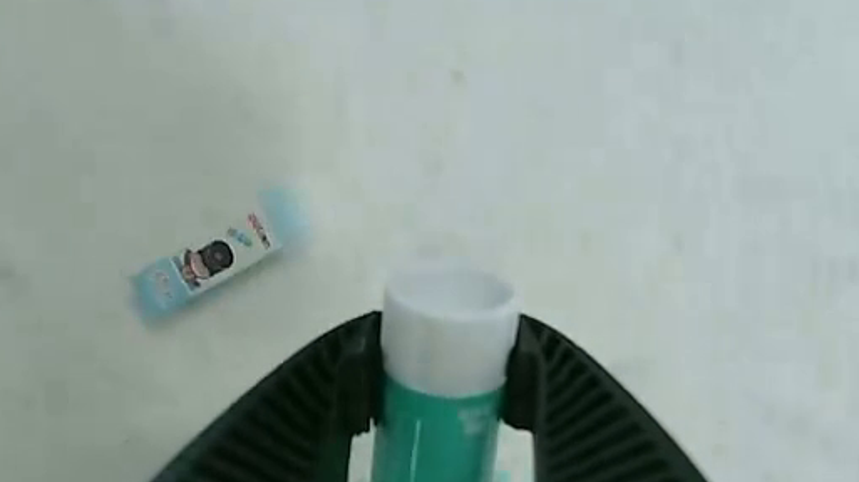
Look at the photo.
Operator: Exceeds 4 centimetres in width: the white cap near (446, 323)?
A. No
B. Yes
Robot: A. No
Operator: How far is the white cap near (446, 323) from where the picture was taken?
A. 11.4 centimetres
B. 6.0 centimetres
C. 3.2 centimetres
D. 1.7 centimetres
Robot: A. 11.4 centimetres
